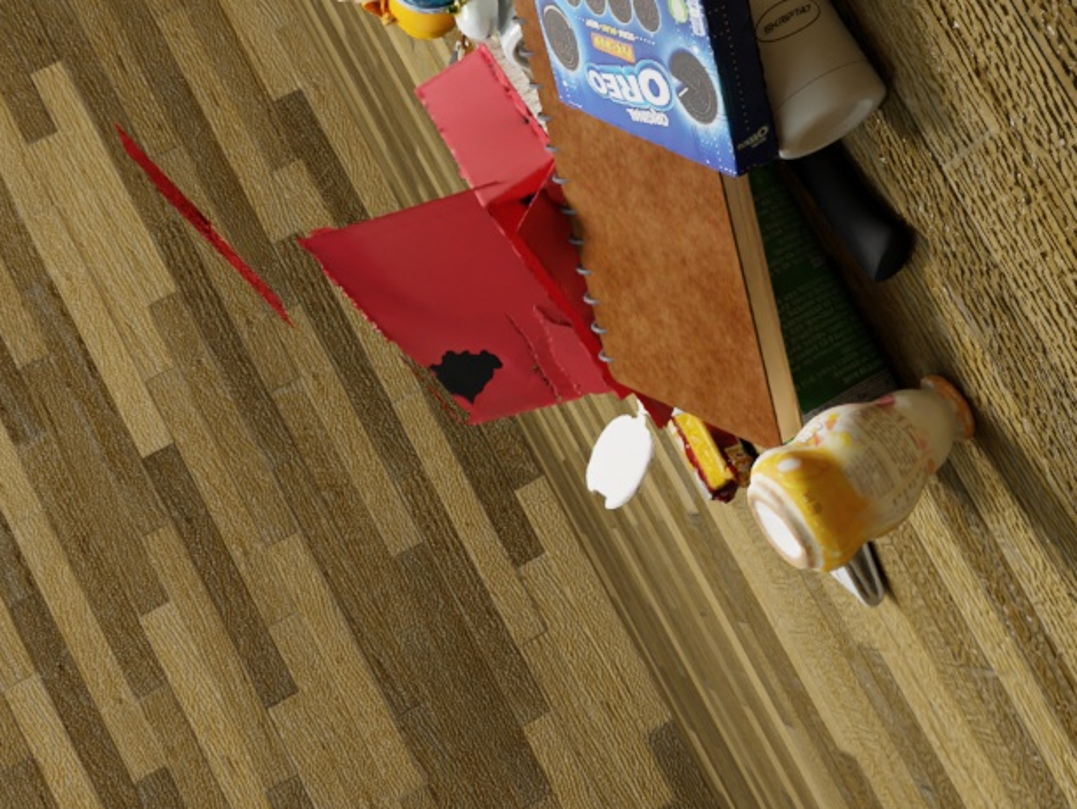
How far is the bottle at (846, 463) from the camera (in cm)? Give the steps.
Endpoints: (766, 538), (963, 396)
True size ~ 11.3 cm
Size in the image = sqrt((963 - 766)**2 + (538 - 396)**2) = 243 px
Focal length ~ 1610 px
Depth = focal length * true size / size in the image = 1610 * 11.3 / 243 = 74.9 cm
